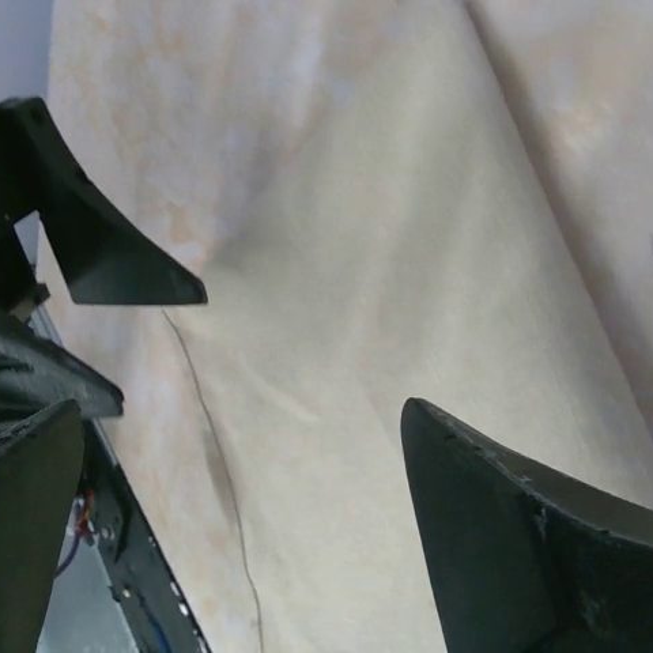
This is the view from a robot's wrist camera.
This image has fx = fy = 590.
How big is the gap between the gripper tips and the cloth near (291,132)? Use cm. Number only.
16.9
